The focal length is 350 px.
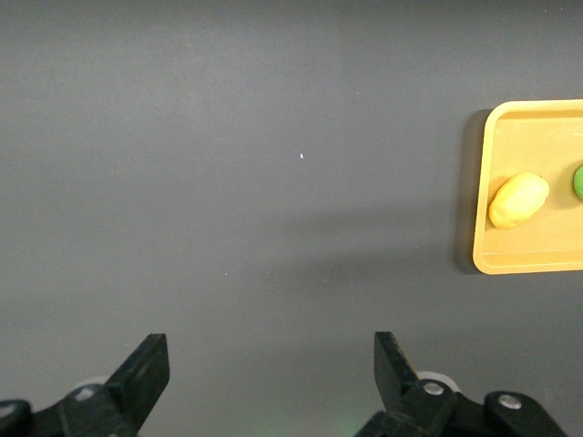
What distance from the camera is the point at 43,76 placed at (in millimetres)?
487

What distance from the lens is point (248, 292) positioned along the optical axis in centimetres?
57.9

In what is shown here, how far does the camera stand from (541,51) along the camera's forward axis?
20.18 inches

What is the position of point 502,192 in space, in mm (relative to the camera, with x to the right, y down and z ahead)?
(313, -45, 527)

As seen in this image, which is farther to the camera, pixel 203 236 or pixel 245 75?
pixel 203 236

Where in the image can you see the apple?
(577, 182)

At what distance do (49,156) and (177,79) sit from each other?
0.220 meters

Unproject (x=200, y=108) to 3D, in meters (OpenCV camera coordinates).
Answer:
(-0.135, -0.164, 0.507)

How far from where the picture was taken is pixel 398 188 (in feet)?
1.807

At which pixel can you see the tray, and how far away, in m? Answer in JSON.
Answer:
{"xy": [509, 256], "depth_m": 0.582}

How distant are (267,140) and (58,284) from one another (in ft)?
1.326

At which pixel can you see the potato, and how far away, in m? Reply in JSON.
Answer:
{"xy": [517, 201], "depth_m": 0.509}

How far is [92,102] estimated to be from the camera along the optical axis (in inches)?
19.59

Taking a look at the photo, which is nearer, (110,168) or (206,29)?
(206,29)

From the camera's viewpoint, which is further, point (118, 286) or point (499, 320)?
point (499, 320)

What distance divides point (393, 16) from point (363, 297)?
427 mm

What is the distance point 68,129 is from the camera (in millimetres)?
505

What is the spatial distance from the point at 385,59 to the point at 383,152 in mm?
132

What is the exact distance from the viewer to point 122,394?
114mm

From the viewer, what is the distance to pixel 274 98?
0.509 m
